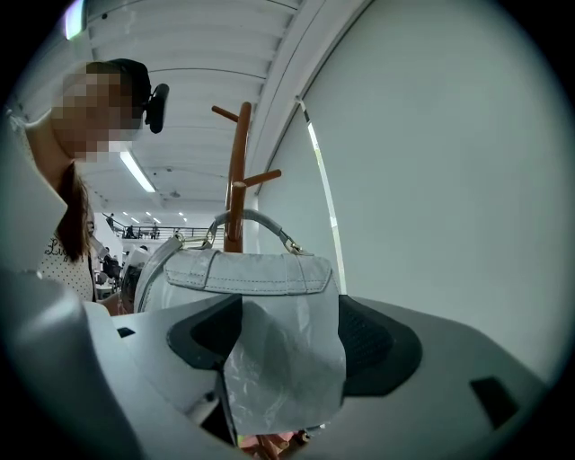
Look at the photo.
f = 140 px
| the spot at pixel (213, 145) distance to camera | 1.77 m |
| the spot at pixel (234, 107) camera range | 1.27 m |
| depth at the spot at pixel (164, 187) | 2.45 m |
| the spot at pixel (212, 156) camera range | 2.01 m |
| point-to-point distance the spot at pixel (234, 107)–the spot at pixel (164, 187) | 2.57 m |
